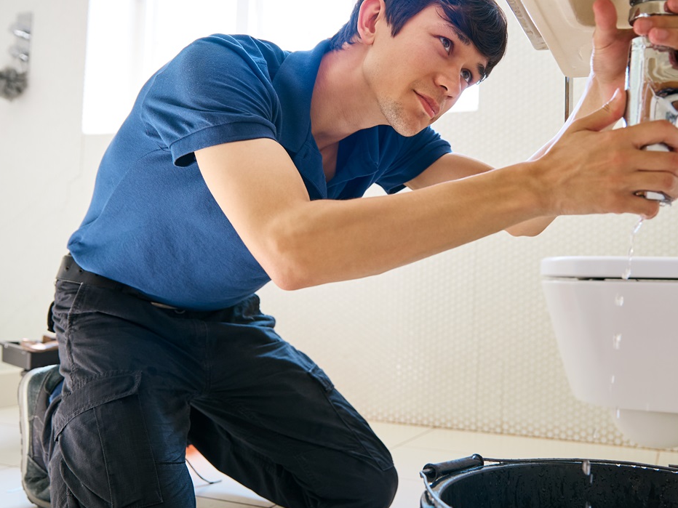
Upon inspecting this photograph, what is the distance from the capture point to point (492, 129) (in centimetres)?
216

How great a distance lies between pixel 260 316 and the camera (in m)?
1.49

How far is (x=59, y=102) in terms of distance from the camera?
9.53 feet

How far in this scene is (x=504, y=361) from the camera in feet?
6.90

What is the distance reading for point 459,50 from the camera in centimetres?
116

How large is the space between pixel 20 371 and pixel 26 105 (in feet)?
3.56

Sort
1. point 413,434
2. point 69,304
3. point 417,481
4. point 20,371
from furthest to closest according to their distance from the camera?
point 20,371
point 413,434
point 417,481
point 69,304

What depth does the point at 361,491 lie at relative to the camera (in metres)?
1.32

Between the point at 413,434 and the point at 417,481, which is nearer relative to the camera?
the point at 417,481

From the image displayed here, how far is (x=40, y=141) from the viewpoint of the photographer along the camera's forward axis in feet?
9.62

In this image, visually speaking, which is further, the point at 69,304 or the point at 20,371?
the point at 20,371

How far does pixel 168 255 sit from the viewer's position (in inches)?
46.9

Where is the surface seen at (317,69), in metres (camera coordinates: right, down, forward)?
(-0.04, -0.31, 1.23)

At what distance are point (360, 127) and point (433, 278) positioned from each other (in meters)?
1.02

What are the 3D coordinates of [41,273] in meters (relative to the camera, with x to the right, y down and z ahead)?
(-1.14, 0.08, 2.87)

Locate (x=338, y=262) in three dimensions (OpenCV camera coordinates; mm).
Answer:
(0, 9, 778)

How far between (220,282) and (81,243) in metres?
0.28

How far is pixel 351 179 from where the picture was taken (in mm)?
1347

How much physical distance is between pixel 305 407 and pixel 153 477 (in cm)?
34

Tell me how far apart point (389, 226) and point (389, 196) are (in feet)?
0.14

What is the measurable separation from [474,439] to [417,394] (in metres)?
0.26

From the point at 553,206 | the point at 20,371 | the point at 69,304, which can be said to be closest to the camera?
the point at 553,206
